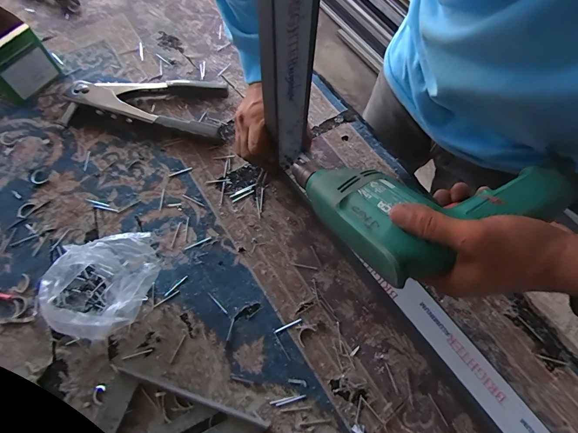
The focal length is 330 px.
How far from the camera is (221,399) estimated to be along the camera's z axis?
367mm

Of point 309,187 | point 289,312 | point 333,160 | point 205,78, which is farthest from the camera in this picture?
point 205,78

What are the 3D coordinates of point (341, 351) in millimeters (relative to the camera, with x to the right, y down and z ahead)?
(63, 162, 390)

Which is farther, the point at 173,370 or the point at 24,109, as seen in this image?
the point at 24,109

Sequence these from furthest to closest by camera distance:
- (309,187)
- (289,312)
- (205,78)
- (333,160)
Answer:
(205,78), (333,160), (289,312), (309,187)

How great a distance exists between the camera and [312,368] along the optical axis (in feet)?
1.253

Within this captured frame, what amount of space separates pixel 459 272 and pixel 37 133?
1.985 ft

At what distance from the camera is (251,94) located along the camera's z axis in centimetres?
43.0

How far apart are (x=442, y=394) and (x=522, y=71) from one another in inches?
13.30

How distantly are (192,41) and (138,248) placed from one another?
1.349 feet

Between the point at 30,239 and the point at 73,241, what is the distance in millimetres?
56

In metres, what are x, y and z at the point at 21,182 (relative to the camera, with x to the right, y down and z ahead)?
(-0.384, -0.048, 0.468)

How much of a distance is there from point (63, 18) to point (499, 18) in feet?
2.331

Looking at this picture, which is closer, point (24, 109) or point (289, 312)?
point (289, 312)

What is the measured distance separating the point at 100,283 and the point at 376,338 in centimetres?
34.7

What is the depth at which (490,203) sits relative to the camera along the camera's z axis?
28.2 cm

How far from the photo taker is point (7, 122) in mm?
513

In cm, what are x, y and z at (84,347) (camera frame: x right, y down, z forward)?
(-23.9, 15.4, 38.2)

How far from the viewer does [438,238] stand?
253mm

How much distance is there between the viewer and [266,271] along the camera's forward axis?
0.424 metres

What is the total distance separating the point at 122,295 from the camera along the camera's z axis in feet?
1.204

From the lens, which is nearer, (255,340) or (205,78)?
(255,340)

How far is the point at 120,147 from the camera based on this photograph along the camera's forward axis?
0.494m
